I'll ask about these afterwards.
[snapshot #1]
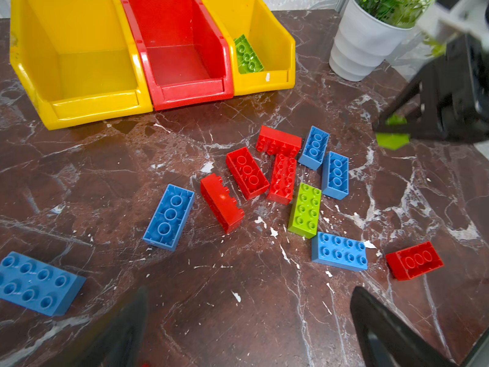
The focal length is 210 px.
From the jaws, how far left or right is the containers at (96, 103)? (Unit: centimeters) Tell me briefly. 18.7 cm to the left, roughly.
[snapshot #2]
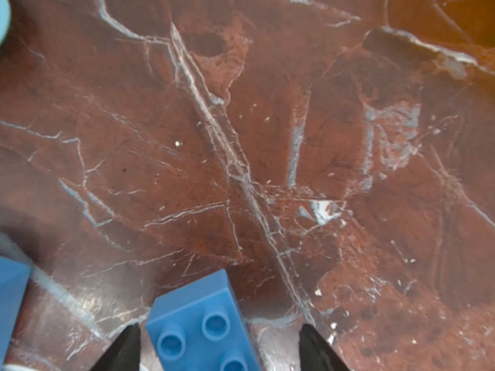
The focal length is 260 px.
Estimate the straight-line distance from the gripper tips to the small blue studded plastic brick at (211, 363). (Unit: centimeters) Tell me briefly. 0.7 cm.
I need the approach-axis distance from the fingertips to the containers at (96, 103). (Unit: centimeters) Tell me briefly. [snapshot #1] Around 20.5 cm forward.
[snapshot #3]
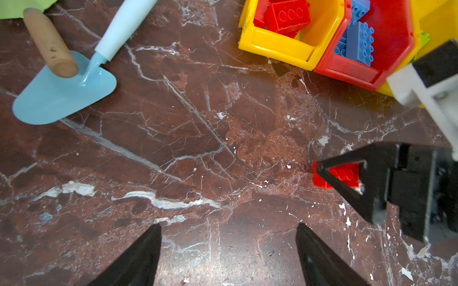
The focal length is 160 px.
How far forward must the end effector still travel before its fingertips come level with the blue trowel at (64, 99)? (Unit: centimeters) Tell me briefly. That'd be 10.9 cm.
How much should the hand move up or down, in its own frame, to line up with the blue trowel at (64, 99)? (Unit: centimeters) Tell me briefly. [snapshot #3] Roughly 4.9 cm up.
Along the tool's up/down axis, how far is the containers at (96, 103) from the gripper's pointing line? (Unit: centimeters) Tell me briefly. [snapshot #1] Approximately 5.4 cm up.
